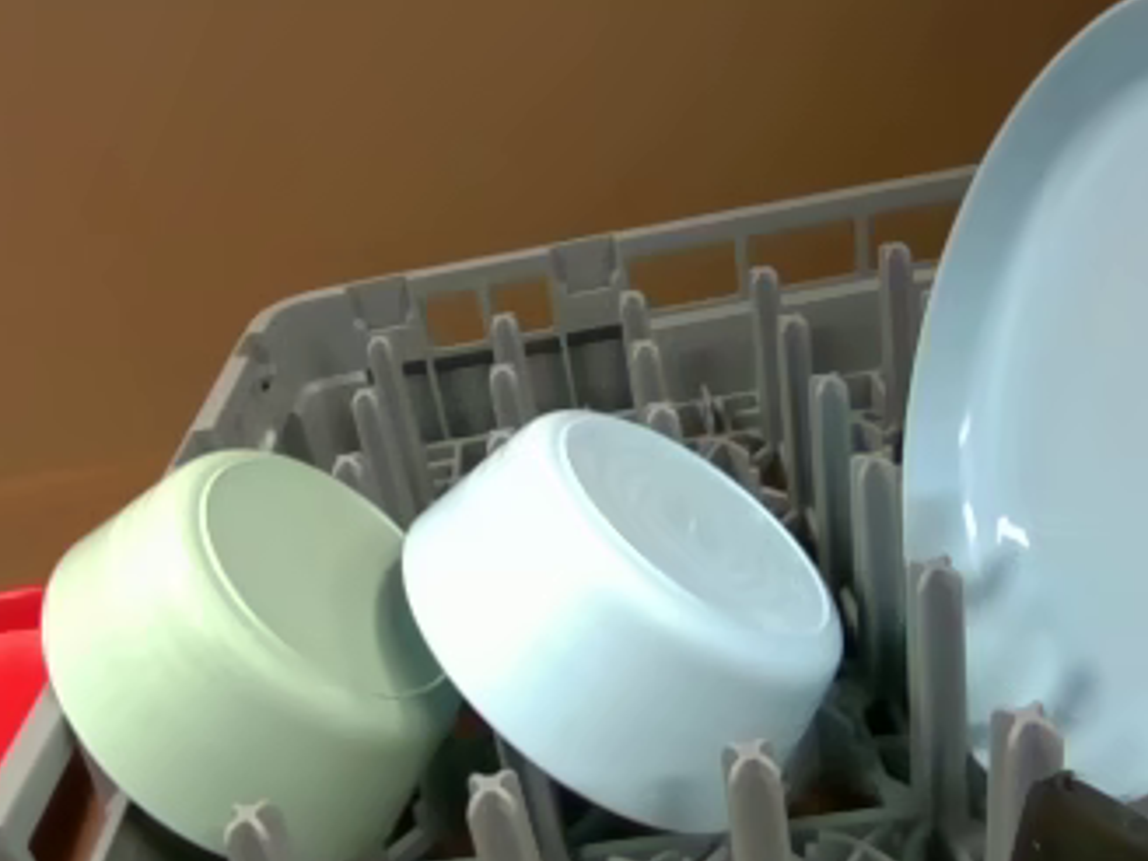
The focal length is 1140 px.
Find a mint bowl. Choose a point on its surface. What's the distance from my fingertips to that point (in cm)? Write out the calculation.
Where the fingertips would meet: pixel (469, 831), depth ≈ 9.5 cm
Mint bowl: pixel (239, 645), depth ≈ 26.4 cm
Forward = object depth − fingertip depth = 26.4 − 9.5 = 16.9 cm
Right of the fingertips ≈ -5.4 cm
Down from the fingertips ≈ 1.9 cm
Distance = √(forward² + right² + down²) = √(16.9² + (-5.4)² + 1.9²) = 17.8 cm
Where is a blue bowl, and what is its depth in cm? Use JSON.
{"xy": [642, 610], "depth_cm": 25.5}
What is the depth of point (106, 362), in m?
0.639
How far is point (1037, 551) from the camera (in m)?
0.316
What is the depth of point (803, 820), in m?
0.305
